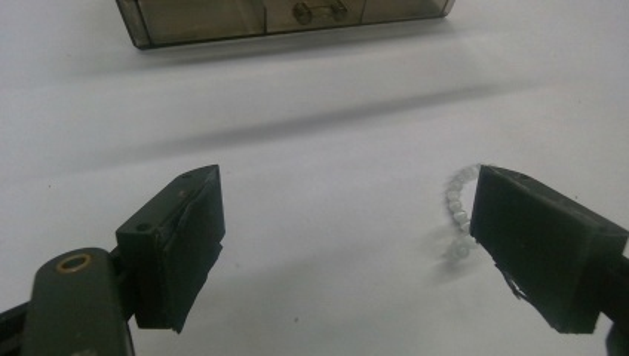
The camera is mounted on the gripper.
The distance between the lens and point 540,122 is 20.1 centimetres.
Seen from the camera, point 73,28 lies at a depth of 20.8 centimetres.
Of point 451,187 and point 508,101, the one in front from the camera's view is point 451,187.
Point 405,276 has a depth from the camera of 13.5 centimetres.
